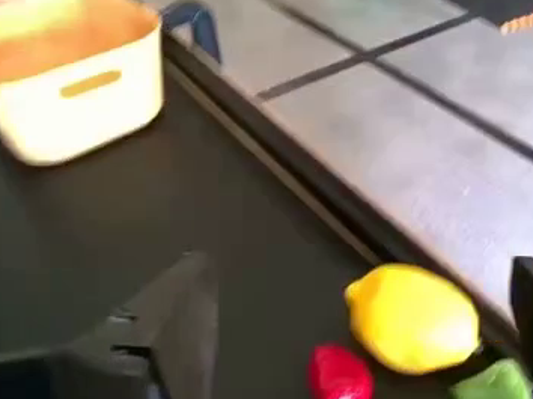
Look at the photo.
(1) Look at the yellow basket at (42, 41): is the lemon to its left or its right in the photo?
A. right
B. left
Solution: A
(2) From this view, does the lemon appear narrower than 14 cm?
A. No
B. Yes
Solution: B
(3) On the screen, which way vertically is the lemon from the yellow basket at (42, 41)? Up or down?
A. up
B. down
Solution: B
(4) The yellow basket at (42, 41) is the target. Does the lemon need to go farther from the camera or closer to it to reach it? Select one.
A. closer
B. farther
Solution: B
